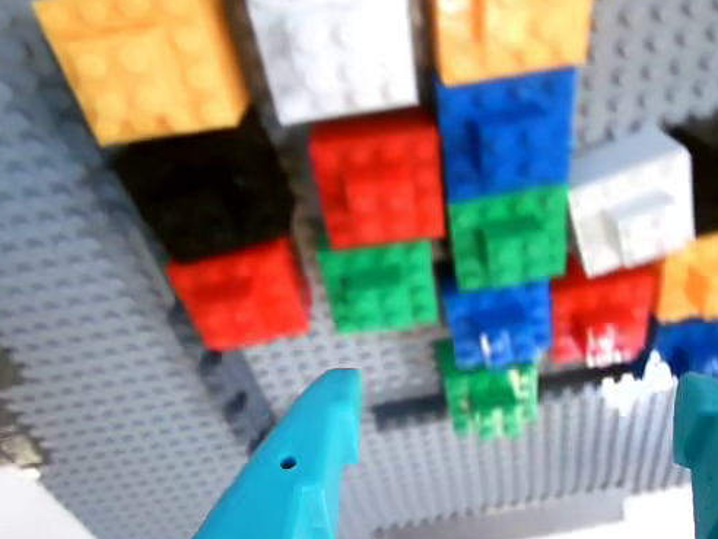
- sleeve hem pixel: not in view
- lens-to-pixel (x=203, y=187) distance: 11.5 centimetres
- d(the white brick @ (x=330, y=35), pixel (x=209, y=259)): 6.2 centimetres
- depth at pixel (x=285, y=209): 12.7 centimetres
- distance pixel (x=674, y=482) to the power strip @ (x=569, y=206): power strip not found
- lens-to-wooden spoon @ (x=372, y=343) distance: not in this picture
